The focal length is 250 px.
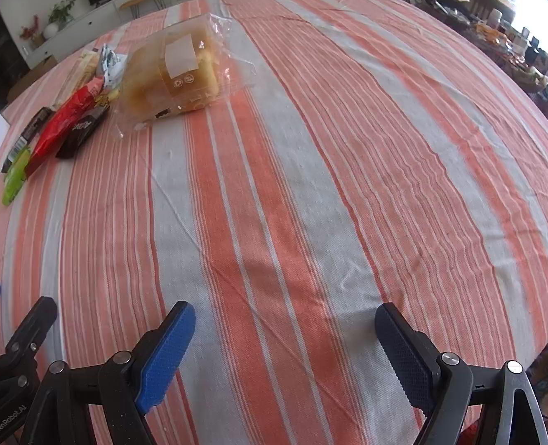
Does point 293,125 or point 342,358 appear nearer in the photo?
point 342,358

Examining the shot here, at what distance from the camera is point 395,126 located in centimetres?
16.2

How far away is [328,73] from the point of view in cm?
19.1

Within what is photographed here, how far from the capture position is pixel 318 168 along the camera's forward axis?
0.146 metres

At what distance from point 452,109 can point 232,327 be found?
0.247 m

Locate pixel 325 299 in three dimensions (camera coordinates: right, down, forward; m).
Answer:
(0.024, 0.037, 0.115)

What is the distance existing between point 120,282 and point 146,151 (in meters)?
0.093

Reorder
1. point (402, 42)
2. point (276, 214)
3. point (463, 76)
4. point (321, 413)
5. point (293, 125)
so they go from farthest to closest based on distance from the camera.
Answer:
point (402, 42) > point (463, 76) > point (293, 125) > point (276, 214) > point (321, 413)

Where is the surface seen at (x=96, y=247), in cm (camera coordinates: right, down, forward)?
(-11.3, 1.4, 13.2)

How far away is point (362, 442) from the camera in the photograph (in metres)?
0.082

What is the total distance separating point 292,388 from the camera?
9.8 centimetres

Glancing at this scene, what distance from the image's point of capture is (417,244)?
0.407ft

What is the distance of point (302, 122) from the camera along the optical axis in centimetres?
16.3

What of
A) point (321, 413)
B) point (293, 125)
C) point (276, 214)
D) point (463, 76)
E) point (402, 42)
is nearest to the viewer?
point (321, 413)

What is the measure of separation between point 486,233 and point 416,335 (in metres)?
0.104

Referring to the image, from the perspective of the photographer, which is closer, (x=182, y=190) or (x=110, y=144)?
(x=182, y=190)

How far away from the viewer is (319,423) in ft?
0.292

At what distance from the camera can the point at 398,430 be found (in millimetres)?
82

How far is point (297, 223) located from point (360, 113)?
0.336 feet

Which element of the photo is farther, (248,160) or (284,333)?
(248,160)

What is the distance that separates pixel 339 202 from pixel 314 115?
7.1 cm

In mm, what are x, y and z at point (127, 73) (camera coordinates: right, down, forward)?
(-107, -111, 140)

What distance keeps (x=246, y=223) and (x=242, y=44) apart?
0.216 m
